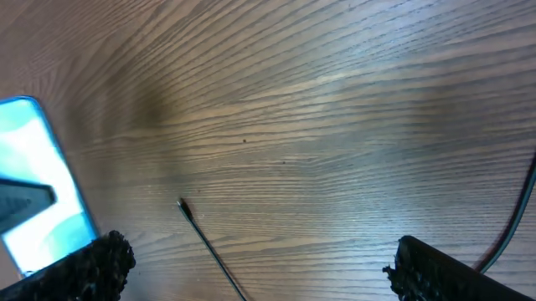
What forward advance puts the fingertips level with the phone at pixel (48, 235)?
The along-axis distance from the fingertips to the phone at pixel (48, 235) works out to 89mm.

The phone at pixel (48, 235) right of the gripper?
nope

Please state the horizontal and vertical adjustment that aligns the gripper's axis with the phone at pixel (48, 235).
To line the gripper up with the phone at pixel (48, 235) in its own frame, it should move 169mm left and 77mm down.

